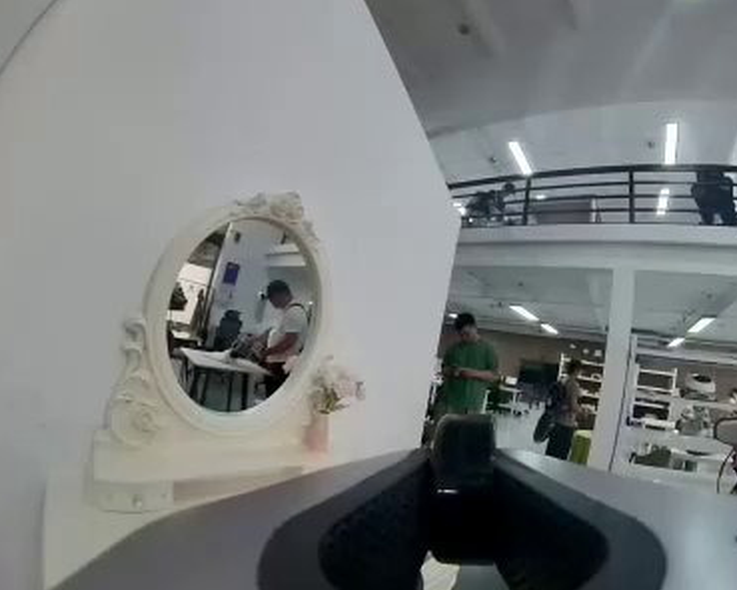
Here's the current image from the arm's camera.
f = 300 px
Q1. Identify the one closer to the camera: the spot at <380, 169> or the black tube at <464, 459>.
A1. I'd say the black tube at <464, 459>.

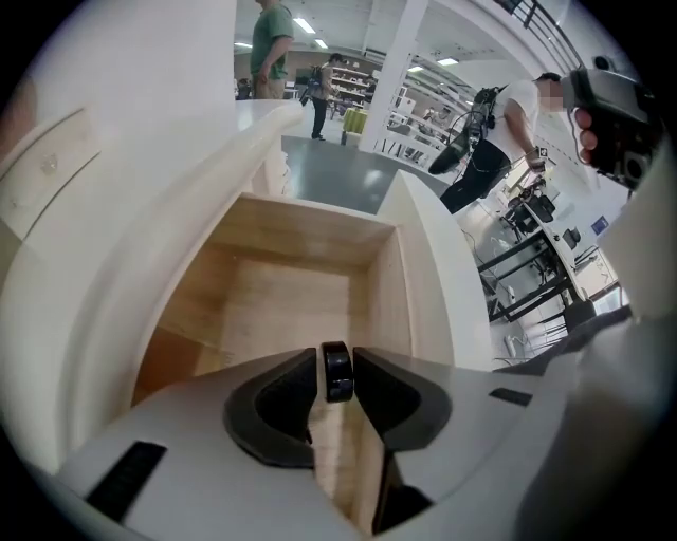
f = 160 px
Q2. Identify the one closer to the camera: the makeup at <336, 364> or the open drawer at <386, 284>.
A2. I'd say the makeup.

